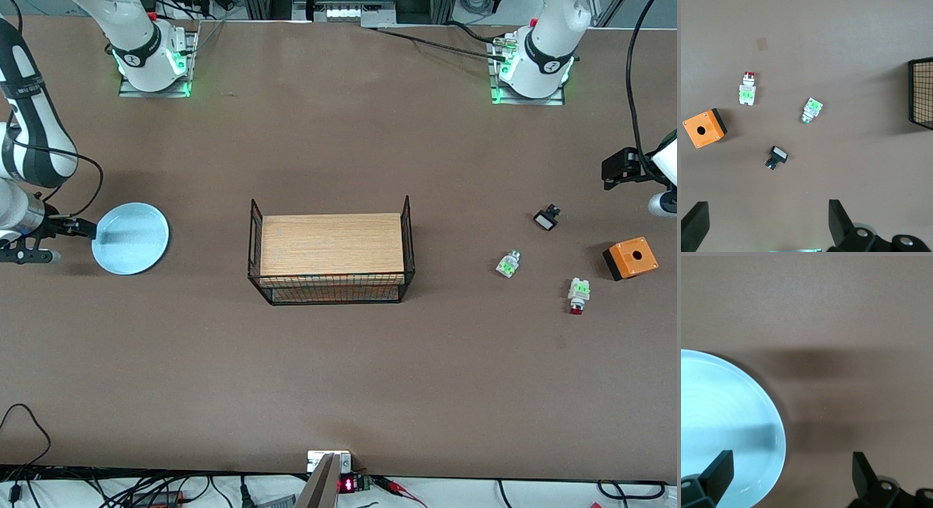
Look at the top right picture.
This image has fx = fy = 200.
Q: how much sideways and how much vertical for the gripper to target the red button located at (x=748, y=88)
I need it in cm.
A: left: 7.8 cm, then up: 13.2 cm
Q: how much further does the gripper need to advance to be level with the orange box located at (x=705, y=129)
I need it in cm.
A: 34.4 cm
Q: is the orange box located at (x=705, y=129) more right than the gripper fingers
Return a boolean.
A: false
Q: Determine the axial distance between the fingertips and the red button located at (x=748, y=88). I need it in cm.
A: 36.4 cm
